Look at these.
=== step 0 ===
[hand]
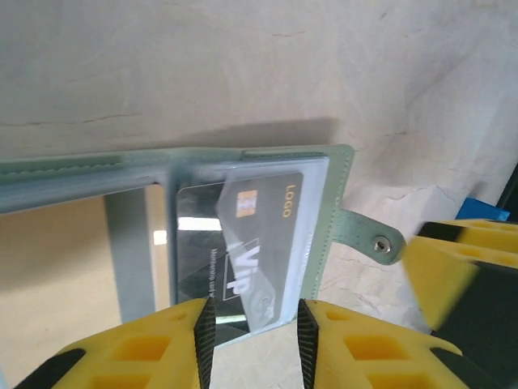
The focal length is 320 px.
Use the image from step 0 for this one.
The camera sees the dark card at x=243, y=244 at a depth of 13.3 cm.
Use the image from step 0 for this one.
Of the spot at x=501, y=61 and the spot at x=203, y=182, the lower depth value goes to the spot at x=203, y=182.
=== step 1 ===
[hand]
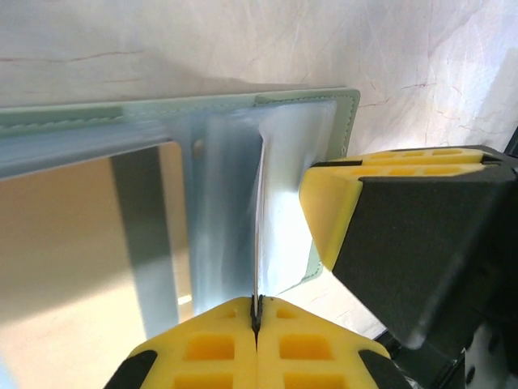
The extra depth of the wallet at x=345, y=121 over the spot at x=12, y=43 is 8.4 cm.
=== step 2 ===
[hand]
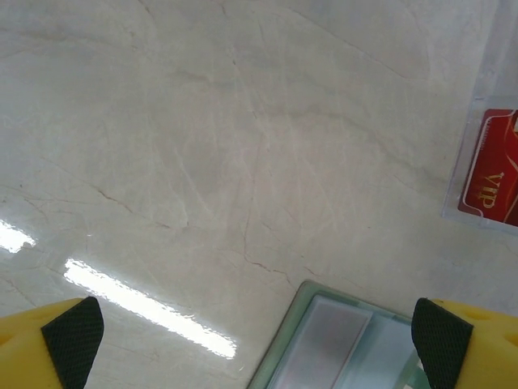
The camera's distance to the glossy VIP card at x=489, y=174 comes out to 24.8 cm.
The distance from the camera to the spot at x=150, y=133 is 18.1 cm.
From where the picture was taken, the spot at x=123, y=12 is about 16.2 cm away.
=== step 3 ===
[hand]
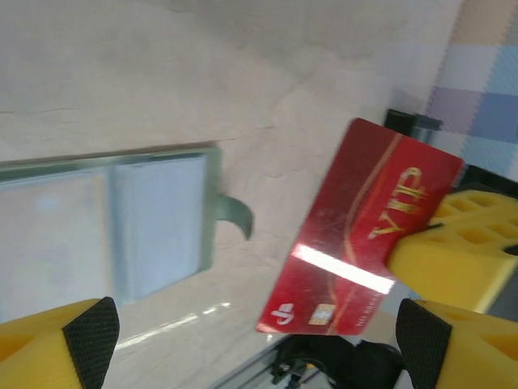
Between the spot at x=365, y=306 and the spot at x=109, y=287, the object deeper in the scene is the spot at x=109, y=287.
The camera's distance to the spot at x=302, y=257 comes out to 11.3 cm.
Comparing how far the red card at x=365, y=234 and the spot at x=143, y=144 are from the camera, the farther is the spot at x=143, y=144.
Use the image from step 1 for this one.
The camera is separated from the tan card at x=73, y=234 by 8.2 cm.
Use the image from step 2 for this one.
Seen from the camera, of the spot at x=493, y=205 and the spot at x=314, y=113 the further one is the spot at x=493, y=205.
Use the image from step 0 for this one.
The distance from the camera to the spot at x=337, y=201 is 15.7 cm.
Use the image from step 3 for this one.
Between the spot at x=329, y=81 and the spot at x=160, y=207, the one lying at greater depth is the spot at x=329, y=81.
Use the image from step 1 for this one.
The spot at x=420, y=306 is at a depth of 9.6 cm.
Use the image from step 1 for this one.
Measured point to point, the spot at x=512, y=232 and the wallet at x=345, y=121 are 8.1 cm apart.
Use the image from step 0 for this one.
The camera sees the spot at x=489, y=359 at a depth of 12.2 cm.
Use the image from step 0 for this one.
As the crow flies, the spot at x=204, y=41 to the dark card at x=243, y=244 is 7.8 cm.
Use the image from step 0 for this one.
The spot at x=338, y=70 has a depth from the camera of 14.2 cm.
